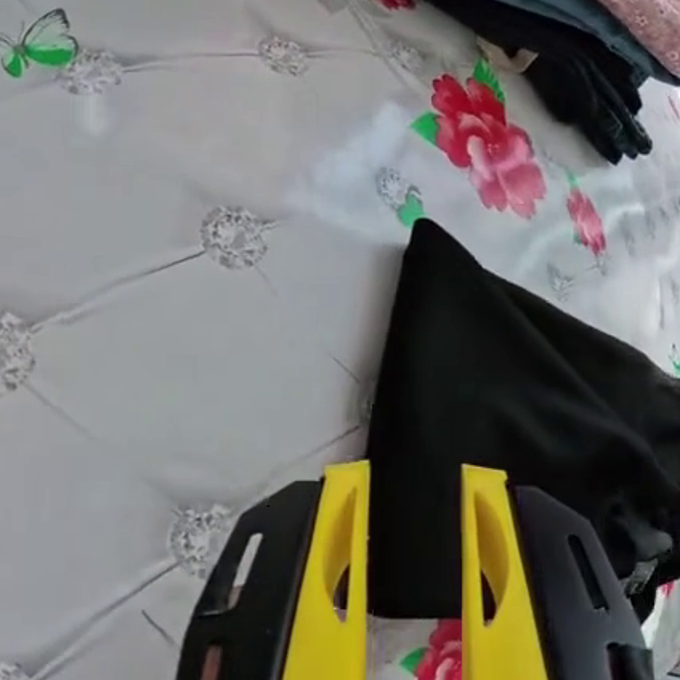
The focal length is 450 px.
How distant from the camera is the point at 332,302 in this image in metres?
0.218

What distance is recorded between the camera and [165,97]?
0.193 metres

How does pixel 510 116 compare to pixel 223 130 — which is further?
pixel 510 116

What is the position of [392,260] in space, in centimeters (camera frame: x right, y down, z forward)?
(2.7, -4.3, 24.5)

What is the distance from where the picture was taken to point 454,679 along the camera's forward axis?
0.202m

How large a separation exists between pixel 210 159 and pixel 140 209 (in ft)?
0.134

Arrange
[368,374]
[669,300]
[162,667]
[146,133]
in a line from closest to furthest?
[162,667]
[146,133]
[368,374]
[669,300]

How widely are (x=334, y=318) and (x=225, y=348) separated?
0.056m

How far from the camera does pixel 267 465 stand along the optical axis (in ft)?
0.597

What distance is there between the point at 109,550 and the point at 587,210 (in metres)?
0.464

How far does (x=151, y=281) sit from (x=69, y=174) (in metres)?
0.058

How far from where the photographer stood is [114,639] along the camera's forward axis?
5.18 inches

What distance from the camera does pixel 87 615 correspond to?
5.10 inches

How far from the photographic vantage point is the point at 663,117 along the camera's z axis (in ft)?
2.479

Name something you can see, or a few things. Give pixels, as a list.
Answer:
- black long pants [526,406]

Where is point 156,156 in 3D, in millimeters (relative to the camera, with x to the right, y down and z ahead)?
(-79, -81, 185)

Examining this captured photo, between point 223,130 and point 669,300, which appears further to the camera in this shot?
point 669,300

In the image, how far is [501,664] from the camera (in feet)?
0.181
